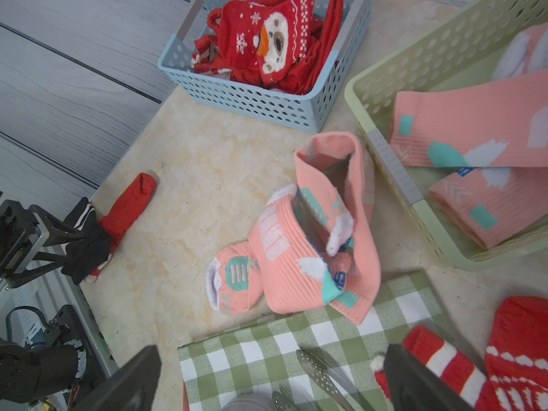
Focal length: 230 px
On the wrist cam picture, the green basket seen at column 453, row 57 is away from where the fingers aim, vertically, by 123 millimeters up.
In the wrist view, the vertical jog that puts the tool tip in line with the checked cloth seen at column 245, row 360 is 188 millimeters down.
In the plane normal to the approach direction, the tool must move to align with the salmon-pink sock seen at column 530, row 120 by 237 millimeters right and 69 millimeters up.
Only counting the approach direction, the blue basket seen at column 297, row 112 is forward of the fingertip plane by 262 millimeters.
The side of the gripper that the checked cloth is on is the left.
To reach the blue basket seen at column 297, row 112, the hand has to go right.
Relative to the camera, the green basket seen at column 453, row 57 sits at a depth of 259 millimeters.
With respect to the fingers, the green basket seen at column 453, row 57 is located on the right.
